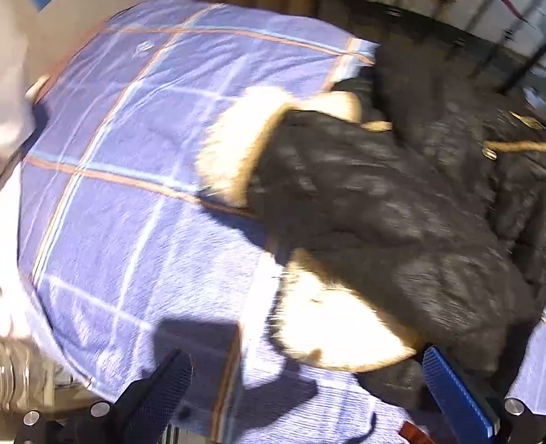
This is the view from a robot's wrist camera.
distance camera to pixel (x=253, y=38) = 44.7 cm
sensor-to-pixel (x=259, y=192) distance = 25.9 cm
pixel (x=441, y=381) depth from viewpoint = 8.0 cm
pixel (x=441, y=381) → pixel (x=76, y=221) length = 42.5 cm
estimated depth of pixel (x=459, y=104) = 25.8 cm
